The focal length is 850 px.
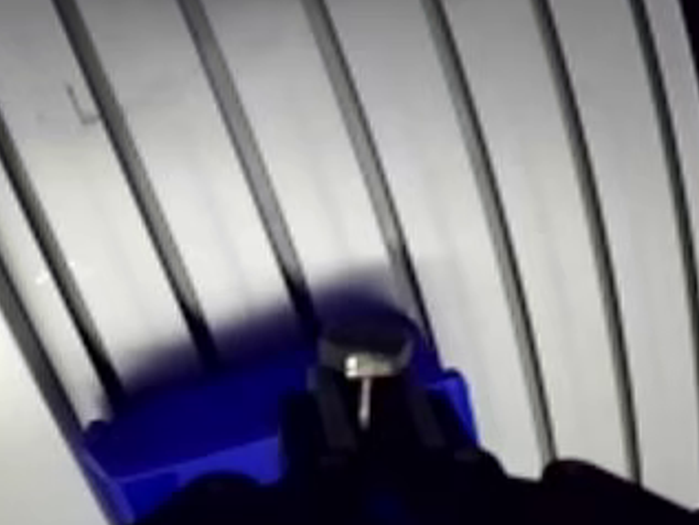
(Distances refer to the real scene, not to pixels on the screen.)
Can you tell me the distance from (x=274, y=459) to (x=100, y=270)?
12.4 centimetres

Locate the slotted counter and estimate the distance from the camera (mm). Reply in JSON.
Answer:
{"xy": [162, 157], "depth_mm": 365}

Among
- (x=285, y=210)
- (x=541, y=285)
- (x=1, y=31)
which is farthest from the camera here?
(x=541, y=285)

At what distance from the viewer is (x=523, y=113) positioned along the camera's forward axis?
1.264ft

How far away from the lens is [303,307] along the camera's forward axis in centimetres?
40.5

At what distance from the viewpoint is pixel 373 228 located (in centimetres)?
39.0

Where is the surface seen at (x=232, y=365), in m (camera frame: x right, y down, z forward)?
(-0.056, 0.049, 0.400)

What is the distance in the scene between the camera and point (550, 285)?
1.362 ft

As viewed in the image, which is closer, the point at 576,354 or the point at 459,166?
the point at 459,166

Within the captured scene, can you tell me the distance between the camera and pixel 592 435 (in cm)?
44.7

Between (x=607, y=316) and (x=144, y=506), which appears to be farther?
(x=607, y=316)

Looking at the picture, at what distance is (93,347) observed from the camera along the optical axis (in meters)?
0.393

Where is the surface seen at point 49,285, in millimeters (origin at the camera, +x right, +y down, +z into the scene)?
(-138, 10, 375)

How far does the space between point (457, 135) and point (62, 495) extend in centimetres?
25.9

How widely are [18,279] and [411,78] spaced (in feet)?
0.663

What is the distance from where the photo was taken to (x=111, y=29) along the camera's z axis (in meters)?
0.344

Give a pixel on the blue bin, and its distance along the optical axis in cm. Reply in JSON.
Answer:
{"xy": [173, 448], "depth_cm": 33.9}

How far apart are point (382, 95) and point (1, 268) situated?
0.191 meters

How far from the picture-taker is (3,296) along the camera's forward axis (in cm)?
36.5
